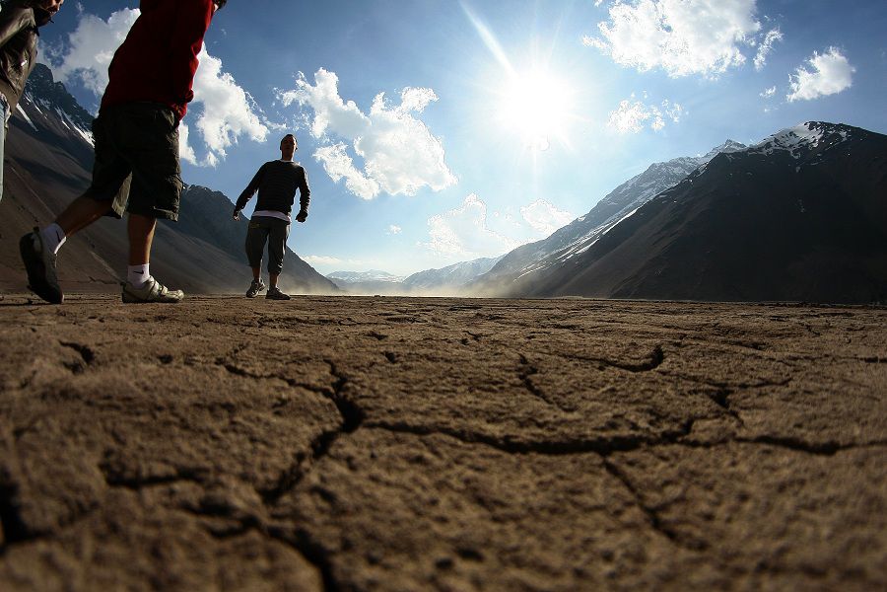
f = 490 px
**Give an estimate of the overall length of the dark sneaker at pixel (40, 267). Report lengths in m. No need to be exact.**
0.3

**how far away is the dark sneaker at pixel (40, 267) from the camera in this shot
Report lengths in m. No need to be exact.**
1.8

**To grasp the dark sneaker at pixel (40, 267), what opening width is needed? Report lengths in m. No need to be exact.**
0.1

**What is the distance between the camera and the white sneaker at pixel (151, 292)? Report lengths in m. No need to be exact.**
2.1

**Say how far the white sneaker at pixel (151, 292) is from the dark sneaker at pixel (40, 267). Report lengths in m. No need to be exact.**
0.4

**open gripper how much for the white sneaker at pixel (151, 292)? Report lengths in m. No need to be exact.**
0.1

